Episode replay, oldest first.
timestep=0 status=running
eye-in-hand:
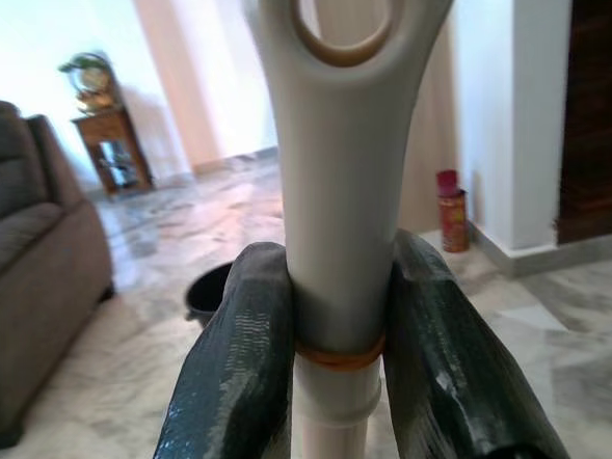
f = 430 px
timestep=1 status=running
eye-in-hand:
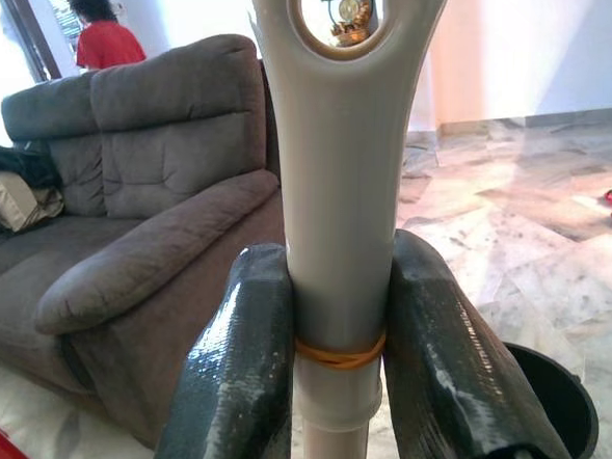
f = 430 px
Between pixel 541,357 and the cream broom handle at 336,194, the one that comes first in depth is the cream broom handle at 336,194.
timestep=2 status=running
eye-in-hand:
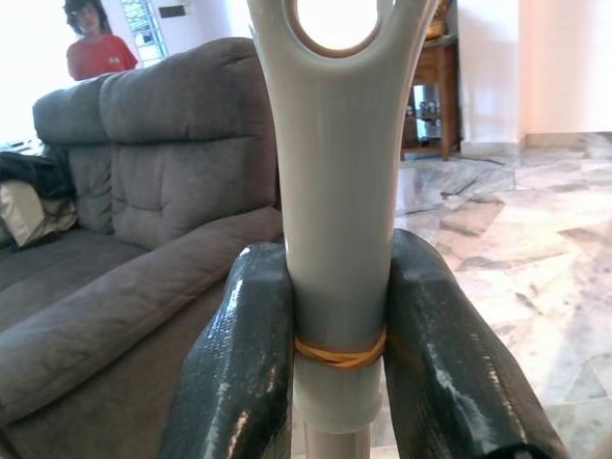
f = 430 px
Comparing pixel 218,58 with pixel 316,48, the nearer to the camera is pixel 316,48.
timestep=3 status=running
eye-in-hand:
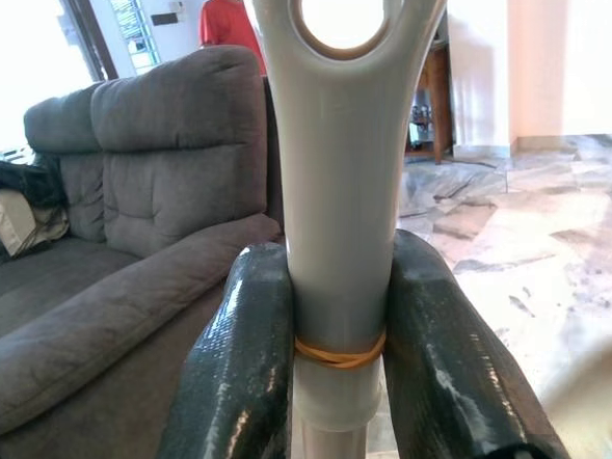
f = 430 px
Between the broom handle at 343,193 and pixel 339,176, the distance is 0.3 centimeters.
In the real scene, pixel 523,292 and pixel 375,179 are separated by 142.7 centimeters, point to point.
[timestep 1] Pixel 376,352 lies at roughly 8.6 centimeters from the camera.
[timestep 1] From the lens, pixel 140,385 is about 87.8 centimeters away.
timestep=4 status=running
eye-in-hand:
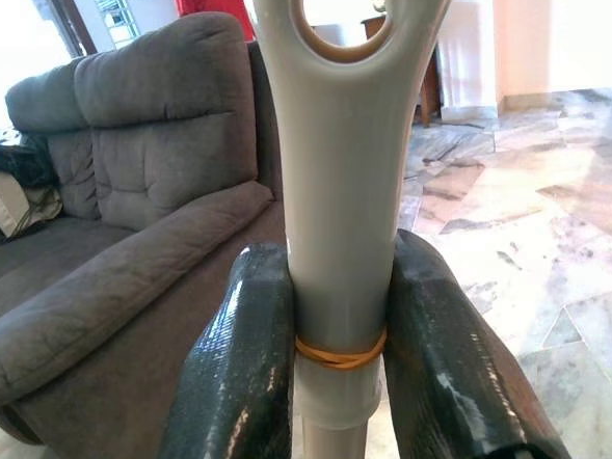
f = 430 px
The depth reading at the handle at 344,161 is 6.4 centimeters.
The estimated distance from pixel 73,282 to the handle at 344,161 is 87.4 centimeters.
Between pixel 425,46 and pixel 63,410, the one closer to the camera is pixel 425,46.
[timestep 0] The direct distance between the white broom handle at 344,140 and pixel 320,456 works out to 8.9 centimeters.
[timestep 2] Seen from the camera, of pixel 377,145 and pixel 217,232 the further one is pixel 217,232.
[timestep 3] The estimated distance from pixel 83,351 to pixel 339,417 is 75.2 centimeters.
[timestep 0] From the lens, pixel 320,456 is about 11.2 centimeters away.
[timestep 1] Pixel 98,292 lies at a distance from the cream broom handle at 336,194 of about 84.9 centimeters.
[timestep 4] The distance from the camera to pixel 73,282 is 80.4 centimeters.
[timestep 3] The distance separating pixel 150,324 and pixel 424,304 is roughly 78.6 centimeters.
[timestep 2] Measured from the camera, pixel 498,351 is 6.1 centimeters away.
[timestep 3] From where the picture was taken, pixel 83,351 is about 71.7 centimeters away.
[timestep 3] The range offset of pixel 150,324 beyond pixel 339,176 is 70.9 centimeters.
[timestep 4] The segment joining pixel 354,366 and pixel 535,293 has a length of 125.3 centimeters.
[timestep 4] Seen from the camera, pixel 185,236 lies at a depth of 85.9 centimeters.
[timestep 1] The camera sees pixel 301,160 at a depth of 6.9 centimeters.
